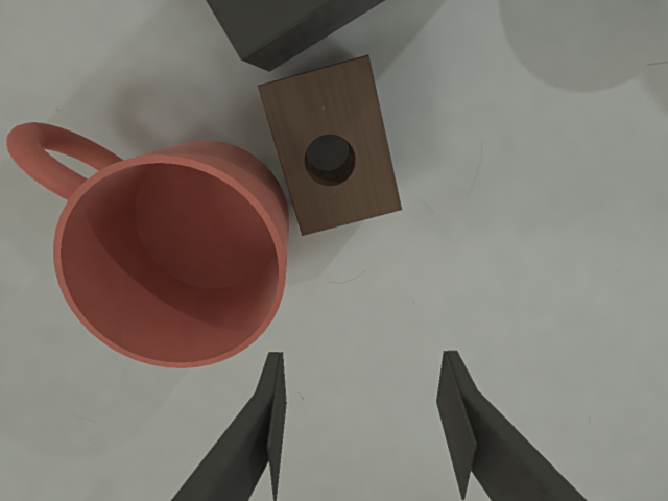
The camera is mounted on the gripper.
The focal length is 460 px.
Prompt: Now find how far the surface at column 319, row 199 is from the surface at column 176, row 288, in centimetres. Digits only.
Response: 8.8

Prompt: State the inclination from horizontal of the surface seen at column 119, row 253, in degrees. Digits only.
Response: 88

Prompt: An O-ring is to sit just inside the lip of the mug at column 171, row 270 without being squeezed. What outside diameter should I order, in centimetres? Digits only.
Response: 7.4

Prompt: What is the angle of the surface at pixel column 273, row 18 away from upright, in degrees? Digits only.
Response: 90

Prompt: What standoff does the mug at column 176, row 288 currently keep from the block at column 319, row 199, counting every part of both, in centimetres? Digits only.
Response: 0.5

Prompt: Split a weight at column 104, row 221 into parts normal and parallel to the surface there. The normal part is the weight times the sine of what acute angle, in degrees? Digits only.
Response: 2

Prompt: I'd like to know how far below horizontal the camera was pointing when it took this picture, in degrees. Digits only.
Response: 71

